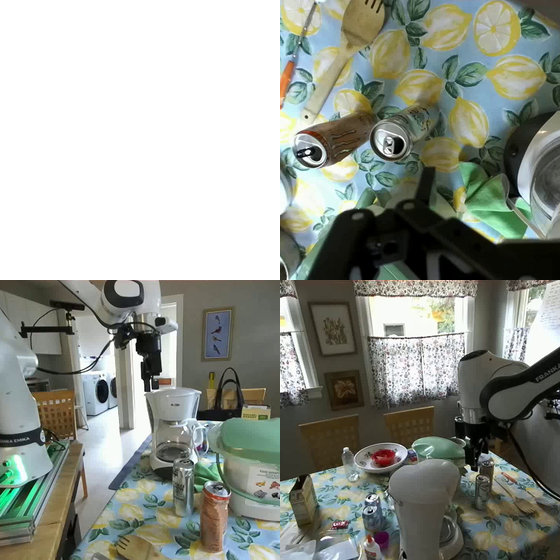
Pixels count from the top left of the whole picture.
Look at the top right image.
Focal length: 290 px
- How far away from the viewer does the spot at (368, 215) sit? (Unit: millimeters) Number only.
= 112
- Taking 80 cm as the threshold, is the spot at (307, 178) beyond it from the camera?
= Nope.
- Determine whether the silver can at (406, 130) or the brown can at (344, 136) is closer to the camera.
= silver can
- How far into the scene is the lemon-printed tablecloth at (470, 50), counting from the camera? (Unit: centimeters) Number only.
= 45.5
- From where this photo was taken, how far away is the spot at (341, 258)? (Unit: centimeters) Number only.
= 9.0
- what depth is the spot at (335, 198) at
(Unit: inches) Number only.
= 25.0
